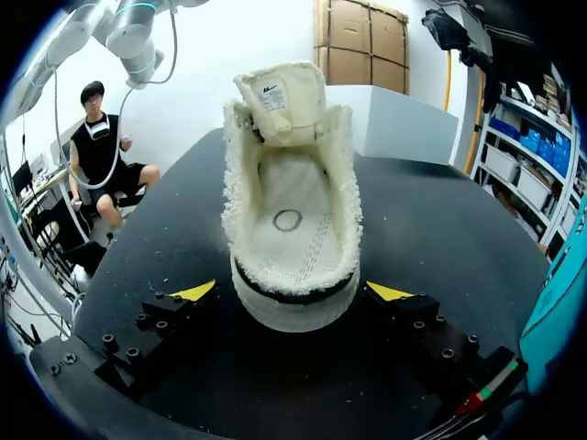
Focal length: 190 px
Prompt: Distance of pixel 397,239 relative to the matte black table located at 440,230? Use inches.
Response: 2.7 inches

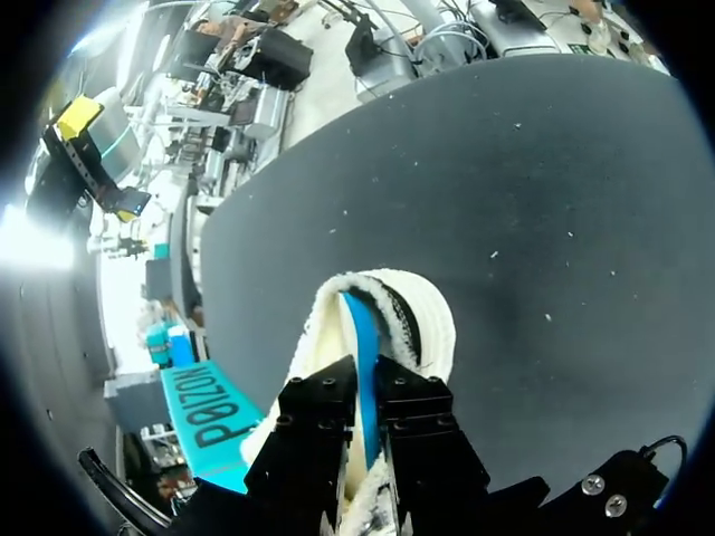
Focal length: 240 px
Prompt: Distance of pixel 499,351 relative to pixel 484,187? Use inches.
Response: 3.5 inches

